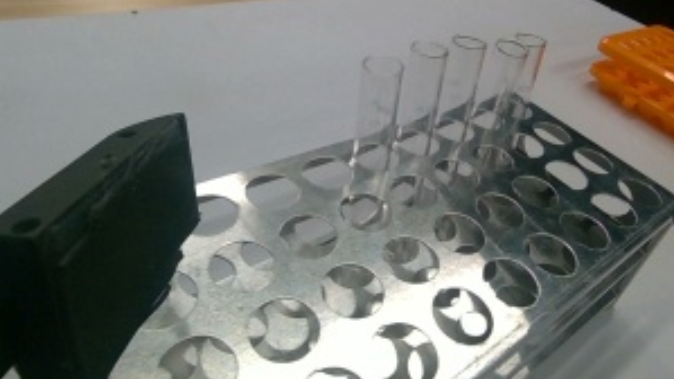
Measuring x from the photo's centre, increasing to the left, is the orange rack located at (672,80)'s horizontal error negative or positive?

negative

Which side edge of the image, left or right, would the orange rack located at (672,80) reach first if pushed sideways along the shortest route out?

right

